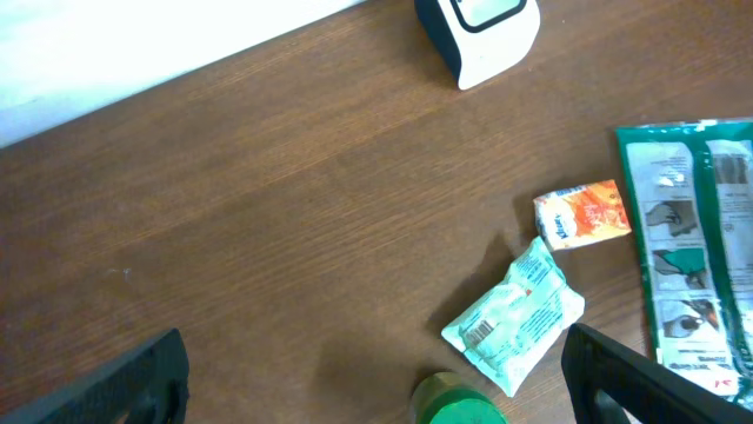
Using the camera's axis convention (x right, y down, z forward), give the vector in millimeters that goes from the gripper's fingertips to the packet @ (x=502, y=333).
(112, 73, 245)
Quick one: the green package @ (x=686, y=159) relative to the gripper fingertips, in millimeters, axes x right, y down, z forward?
(317, -89, 293)
